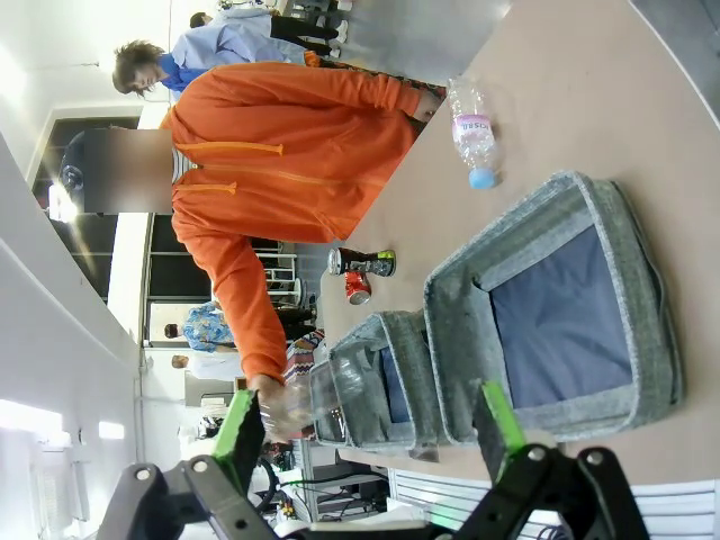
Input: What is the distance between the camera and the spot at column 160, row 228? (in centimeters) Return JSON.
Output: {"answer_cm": 569}
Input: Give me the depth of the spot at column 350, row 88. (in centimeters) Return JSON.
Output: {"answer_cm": 88}
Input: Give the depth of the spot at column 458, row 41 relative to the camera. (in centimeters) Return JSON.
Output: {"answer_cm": 194}
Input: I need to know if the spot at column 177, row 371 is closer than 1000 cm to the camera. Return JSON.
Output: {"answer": true}
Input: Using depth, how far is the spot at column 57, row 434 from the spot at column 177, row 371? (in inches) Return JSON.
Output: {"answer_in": 123}
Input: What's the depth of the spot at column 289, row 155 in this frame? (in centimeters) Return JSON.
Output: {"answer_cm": 90}
